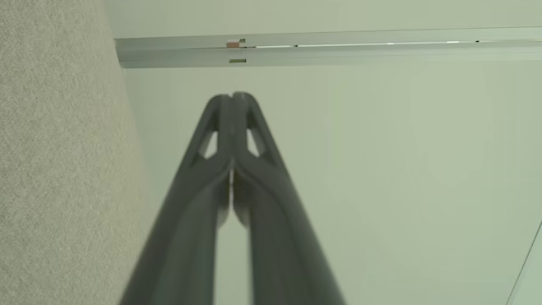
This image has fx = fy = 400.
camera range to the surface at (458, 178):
98.9 centimetres.
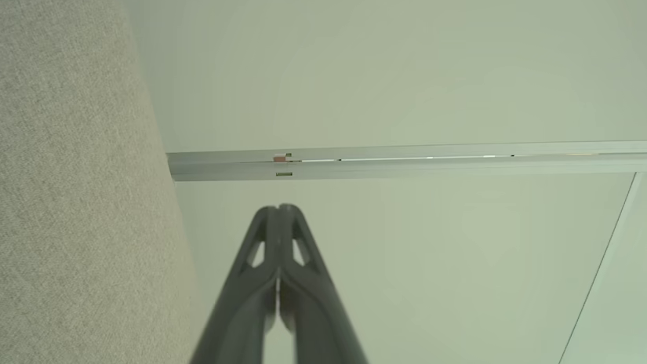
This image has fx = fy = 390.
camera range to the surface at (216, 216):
85.8 centimetres.
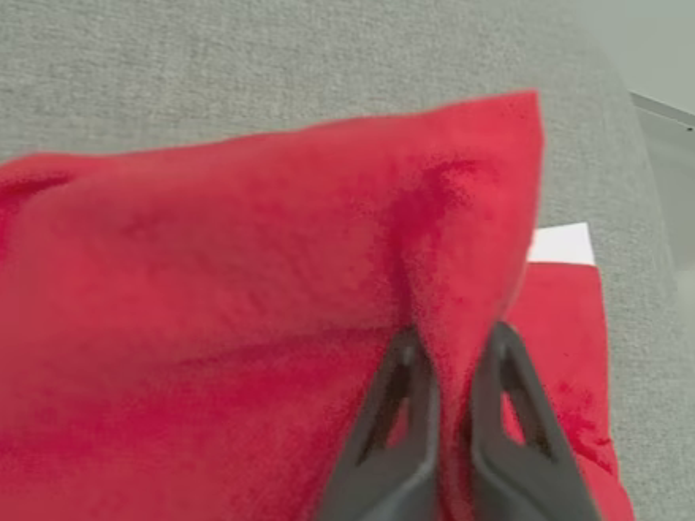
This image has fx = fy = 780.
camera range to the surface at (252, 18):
29.7 centimetres.
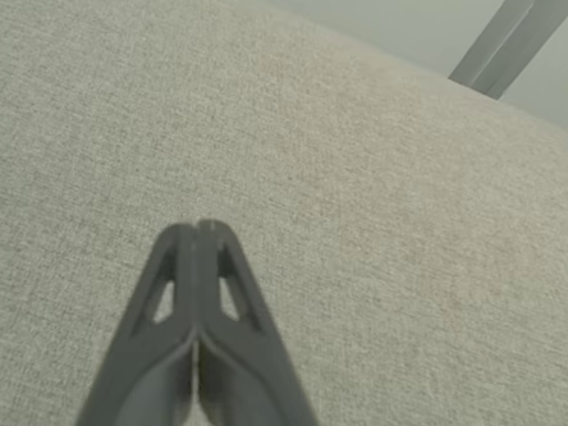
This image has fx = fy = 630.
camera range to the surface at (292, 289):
22.9 centimetres.
